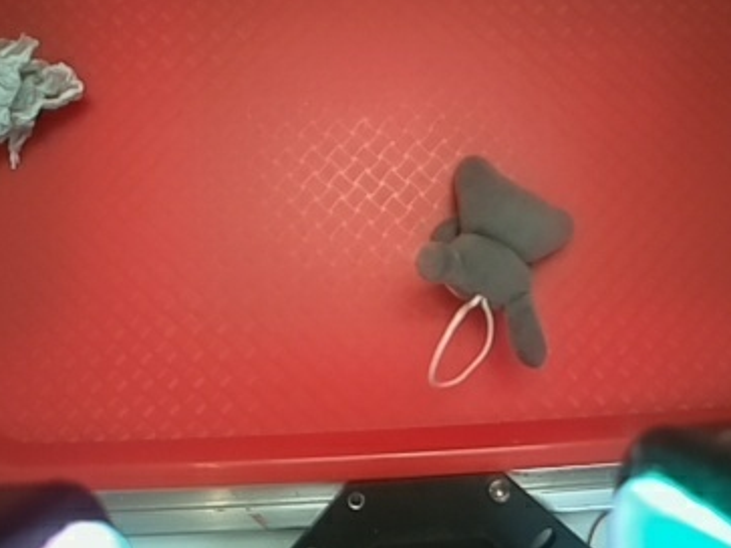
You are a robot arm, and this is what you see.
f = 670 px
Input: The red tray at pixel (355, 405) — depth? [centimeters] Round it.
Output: Roughly 29 centimeters.
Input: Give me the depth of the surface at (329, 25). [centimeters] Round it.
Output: Approximately 31 centimeters.
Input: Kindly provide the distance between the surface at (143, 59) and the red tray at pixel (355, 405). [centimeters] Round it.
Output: About 19 centimeters, straight-line.
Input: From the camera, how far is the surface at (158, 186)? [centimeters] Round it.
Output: The camera is 31 centimeters from the surface at (158, 186).
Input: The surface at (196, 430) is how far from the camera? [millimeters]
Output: Approximately 294 millimeters.
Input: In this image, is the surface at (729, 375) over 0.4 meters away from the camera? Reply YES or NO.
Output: NO.
